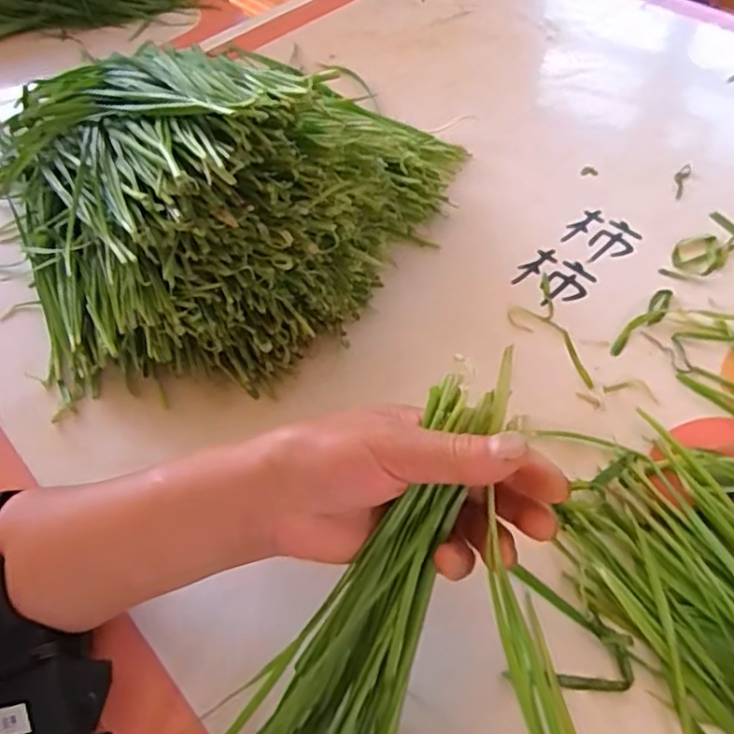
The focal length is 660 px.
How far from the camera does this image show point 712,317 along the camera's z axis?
441 mm

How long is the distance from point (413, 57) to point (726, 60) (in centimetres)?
29.2

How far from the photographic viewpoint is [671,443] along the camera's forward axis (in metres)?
0.39

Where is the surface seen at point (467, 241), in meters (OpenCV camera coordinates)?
(0.074, -0.094, 0.489)

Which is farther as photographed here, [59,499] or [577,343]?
[577,343]

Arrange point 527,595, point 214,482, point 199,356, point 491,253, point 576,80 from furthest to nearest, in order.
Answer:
point 576,80
point 491,253
point 199,356
point 527,595
point 214,482

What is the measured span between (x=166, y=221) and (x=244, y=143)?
6.1cm

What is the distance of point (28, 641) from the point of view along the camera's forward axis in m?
0.30

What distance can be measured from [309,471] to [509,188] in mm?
345

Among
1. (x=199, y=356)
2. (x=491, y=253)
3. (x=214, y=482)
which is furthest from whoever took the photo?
(x=491, y=253)

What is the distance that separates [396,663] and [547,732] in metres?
0.07

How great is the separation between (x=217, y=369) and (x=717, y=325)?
1.059 feet

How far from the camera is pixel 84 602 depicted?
0.974ft

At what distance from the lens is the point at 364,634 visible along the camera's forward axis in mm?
291

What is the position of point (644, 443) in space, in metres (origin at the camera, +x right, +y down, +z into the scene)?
(0.156, 0.042, 0.390)

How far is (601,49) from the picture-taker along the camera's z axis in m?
0.64

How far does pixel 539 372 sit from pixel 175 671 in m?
0.27

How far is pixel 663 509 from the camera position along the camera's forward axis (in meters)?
0.36

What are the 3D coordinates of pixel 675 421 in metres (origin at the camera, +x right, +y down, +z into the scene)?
(0.180, 0.031, 0.404)

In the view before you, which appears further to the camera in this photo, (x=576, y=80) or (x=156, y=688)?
(x=576, y=80)

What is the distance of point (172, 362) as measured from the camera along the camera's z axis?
0.42m

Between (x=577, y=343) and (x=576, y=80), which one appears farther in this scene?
(x=576, y=80)

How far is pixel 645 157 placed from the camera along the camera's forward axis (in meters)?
0.54
